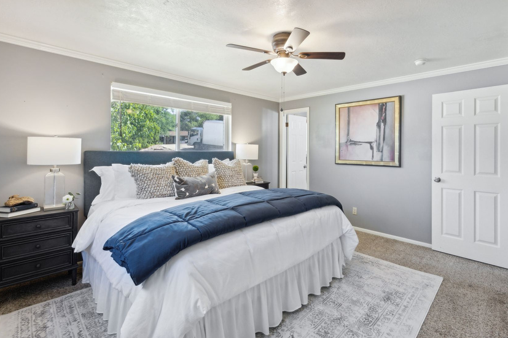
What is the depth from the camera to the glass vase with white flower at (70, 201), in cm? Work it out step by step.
Edge pixels: (62, 197), (78, 197)
Real size across the line of sight ≈ 15.9 cm
Size in the image = 78 - 62 = 16 px
Focal length ≈ 250 px
Distance = focal length × real size / size in the image = 250 × 15.9 / 16 = 248.4 cm
